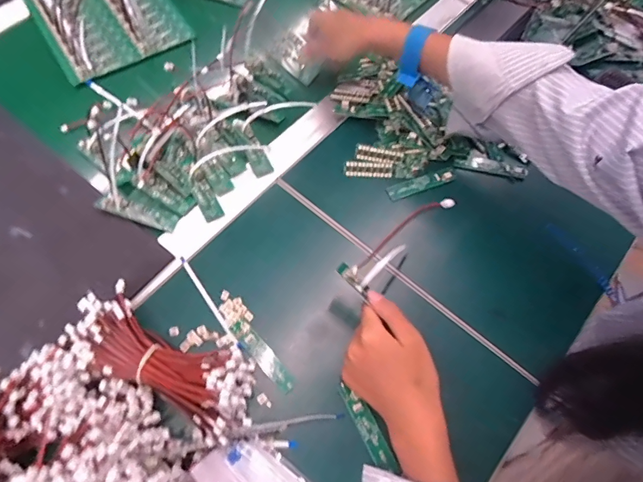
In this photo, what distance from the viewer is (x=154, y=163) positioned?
0.467m

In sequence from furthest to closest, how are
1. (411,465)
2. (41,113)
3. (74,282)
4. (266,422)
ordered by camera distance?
(41,113)
(74,282)
(266,422)
(411,465)

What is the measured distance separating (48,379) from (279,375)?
0.189 meters

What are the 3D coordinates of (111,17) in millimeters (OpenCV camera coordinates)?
(-283, -301, 573)

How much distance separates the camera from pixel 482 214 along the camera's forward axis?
50.9 centimetres

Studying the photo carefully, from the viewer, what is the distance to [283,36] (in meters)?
0.555

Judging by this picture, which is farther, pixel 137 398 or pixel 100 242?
pixel 100 242

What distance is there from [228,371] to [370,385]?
0.119 meters

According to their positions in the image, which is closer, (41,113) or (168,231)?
(168,231)

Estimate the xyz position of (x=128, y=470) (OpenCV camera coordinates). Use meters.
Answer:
(-0.134, 0.159, 0.296)

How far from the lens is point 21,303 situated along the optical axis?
0.416 meters

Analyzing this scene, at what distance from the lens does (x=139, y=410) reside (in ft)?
1.168

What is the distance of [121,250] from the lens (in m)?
0.448

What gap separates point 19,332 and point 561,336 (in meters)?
0.551

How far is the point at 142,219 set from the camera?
0.455m

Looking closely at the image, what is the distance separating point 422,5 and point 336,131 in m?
0.256

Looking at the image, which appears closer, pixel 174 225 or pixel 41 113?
pixel 174 225

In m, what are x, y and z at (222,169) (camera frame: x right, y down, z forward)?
(-0.112, -0.082, 0.485)

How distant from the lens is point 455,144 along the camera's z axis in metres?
0.493

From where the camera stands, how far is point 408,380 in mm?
343

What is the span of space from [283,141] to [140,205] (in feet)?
0.581

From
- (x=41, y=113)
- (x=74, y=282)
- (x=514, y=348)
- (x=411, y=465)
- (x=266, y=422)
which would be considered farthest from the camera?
(x=41, y=113)

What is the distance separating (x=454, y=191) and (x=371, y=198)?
9.7cm
